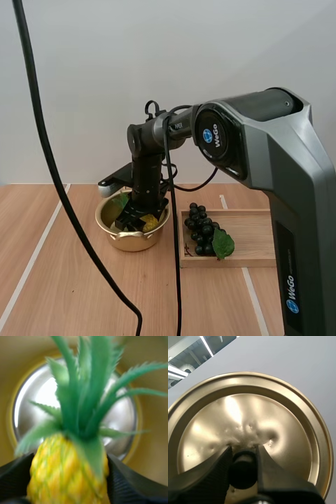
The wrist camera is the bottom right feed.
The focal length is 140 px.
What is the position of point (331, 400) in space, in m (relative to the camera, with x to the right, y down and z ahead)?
(0.269, -0.067, 0.443)

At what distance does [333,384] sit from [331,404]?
0.065 meters

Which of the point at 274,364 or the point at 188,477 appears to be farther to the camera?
the point at 274,364

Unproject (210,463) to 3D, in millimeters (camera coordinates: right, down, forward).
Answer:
(-26, 28, 88)

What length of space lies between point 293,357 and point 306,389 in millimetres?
123

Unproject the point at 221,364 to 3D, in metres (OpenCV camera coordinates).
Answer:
(-0.107, -0.197, 0.486)

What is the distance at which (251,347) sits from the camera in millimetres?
477

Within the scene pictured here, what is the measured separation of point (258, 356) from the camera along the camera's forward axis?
1.565ft

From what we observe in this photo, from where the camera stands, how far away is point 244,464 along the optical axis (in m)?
0.109

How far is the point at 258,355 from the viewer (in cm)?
47.6

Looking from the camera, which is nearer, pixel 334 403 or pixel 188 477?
pixel 188 477

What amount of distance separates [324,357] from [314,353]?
0.035m

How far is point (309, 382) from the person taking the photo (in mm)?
433

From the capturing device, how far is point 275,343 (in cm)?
46.8

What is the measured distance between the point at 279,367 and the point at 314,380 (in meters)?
0.125

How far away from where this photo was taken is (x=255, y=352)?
1.562 feet

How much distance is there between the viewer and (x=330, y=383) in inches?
17.03

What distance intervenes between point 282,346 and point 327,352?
0.149 m

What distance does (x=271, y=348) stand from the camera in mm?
470

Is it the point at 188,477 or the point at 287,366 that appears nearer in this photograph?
the point at 188,477

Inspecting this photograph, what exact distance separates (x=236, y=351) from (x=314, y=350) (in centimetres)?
26.6
